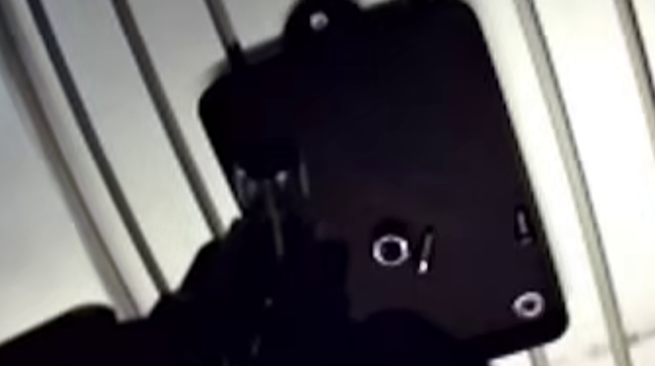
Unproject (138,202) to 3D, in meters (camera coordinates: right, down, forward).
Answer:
(-0.110, 0.011, 0.429)

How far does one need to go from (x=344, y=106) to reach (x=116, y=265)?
17.3 cm

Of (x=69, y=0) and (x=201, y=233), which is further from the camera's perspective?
(x=201, y=233)

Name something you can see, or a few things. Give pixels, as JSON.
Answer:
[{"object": "ring-shaped nut", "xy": [389, 249]}]

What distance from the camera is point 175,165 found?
1.370ft

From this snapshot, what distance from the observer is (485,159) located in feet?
1.277

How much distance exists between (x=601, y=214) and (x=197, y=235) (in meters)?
0.230

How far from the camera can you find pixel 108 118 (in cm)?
41.2

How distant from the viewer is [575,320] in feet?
1.381

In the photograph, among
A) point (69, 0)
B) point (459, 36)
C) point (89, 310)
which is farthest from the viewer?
point (69, 0)

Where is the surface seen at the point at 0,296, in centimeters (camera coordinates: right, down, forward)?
(-21.5, 7.4, 45.6)

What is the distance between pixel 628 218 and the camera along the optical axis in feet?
1.295

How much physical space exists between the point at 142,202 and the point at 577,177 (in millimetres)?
247

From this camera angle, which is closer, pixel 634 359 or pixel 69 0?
pixel 69 0

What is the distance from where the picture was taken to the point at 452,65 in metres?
0.374

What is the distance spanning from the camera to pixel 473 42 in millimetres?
368

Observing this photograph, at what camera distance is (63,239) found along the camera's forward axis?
43.4 cm
